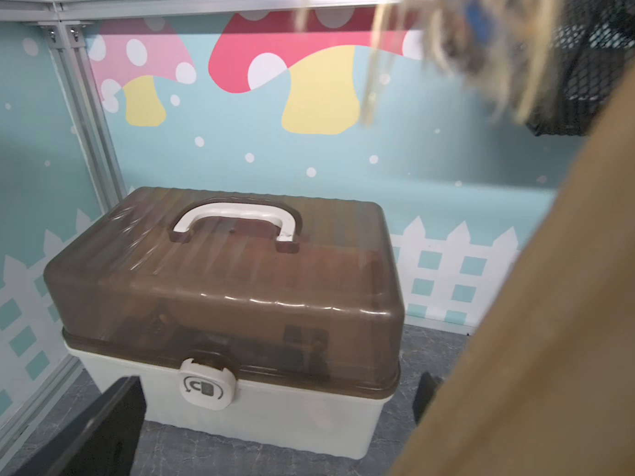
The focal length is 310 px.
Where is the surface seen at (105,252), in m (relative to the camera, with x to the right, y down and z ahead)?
(-0.199, 0.013, 0.264)

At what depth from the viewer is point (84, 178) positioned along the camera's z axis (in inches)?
17.53

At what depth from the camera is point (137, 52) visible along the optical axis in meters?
0.38

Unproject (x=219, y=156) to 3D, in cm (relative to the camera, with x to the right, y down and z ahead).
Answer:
(-15.1, -11.7, 44.8)

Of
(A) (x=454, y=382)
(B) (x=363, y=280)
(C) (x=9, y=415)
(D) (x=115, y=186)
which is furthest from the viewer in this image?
(D) (x=115, y=186)

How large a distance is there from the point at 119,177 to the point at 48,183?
0.10 metres

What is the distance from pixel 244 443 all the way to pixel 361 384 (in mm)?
178

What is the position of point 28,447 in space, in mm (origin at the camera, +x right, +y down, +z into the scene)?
(-333, 226, 322)

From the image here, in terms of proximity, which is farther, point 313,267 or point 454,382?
point 313,267

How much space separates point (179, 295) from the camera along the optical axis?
235mm

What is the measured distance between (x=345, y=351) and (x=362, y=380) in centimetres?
3.3

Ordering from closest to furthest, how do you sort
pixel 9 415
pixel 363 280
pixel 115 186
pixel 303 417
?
pixel 363 280, pixel 303 417, pixel 9 415, pixel 115 186

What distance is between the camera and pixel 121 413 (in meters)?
0.08

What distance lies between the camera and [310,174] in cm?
44.9

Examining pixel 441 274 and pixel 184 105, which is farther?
pixel 441 274

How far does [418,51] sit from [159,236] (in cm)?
34.4

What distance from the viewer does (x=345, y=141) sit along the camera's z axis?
1.379 ft

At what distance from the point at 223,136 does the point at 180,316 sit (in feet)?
0.92

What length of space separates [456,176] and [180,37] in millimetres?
399

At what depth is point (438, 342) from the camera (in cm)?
49.1

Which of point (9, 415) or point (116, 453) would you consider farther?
point (9, 415)

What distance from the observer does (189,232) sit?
0.30 metres

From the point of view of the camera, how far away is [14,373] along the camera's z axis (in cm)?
37.4
